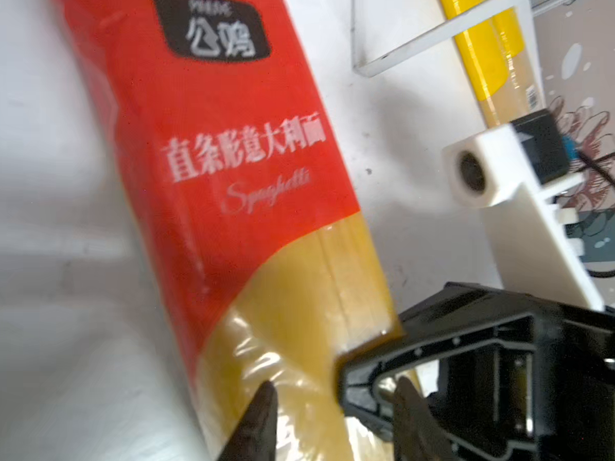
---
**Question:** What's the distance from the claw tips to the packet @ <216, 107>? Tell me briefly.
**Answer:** 9.3 cm, roughly.

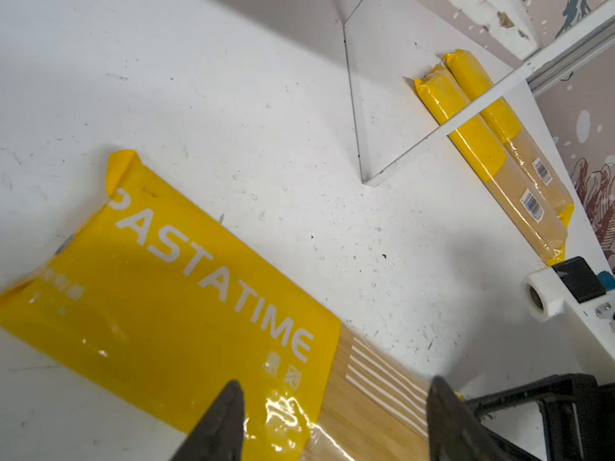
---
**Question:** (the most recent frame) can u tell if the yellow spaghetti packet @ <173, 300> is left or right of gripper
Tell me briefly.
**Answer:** Left, I think.

